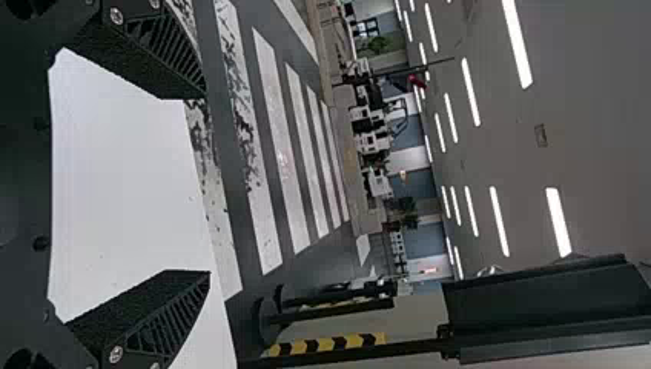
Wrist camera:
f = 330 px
- Could you figure out which of the surface at (551, 22) and the surface at (129, 139) is farther away? Answer in a sentence.
- That's the surface at (551, 22).
- whether the surface at (228, 206) is farther from the viewer than the surface at (324, 274)
True or false?
- False
- Find the distance between the surface at (212, 212) and the surface at (614, 185). Measure in feet. Tell me briefly.
- Close to 9.8 ft.
- The surface at (266, 119) — depth? Measure in feet. Answer in a sentence.
- I'd say 10.2 ft.
- The surface at (212, 212) — depth? Measure in feet. Tell me briefly.
- Depth: 6.4 ft.
- Given 3.8 ft, is the surface at (614, 185) nearer the camera than that? True or false?
- False
